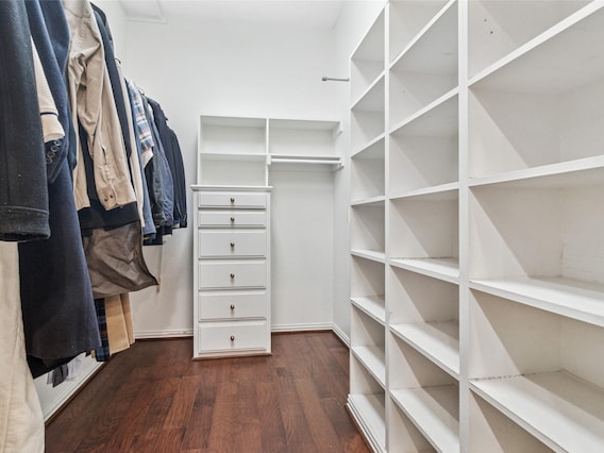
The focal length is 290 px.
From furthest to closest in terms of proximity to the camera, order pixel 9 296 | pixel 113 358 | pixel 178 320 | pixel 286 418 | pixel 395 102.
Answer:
1. pixel 178 320
2. pixel 113 358
3. pixel 286 418
4. pixel 395 102
5. pixel 9 296

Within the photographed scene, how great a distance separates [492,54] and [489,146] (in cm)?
24

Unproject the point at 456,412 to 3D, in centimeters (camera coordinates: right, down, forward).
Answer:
(54, 65, 103)

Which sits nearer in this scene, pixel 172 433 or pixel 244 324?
pixel 172 433

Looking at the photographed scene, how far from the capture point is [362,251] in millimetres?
1470

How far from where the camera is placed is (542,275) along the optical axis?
2.68 feet

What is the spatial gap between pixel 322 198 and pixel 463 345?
196cm

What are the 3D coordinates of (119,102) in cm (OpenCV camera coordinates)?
(-62, -42, 94)

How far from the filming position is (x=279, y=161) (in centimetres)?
232

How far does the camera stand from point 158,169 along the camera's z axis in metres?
1.31

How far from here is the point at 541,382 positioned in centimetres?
76

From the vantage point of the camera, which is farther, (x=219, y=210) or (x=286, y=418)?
(x=219, y=210)

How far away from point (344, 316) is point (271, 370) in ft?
2.47

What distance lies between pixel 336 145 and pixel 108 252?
2.03 metres

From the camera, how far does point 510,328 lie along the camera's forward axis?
77 cm

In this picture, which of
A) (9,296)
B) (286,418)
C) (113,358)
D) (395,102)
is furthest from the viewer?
(113,358)

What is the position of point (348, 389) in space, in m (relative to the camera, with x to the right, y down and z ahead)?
(0.27, 0.96, 1.70)

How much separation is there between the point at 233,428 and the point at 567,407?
127 cm

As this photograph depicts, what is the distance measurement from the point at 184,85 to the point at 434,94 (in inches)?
81.8

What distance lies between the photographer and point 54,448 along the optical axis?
1.21 m

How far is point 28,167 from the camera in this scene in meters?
0.47

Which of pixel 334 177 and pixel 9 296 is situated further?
pixel 334 177

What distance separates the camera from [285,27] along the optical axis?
8.28 ft
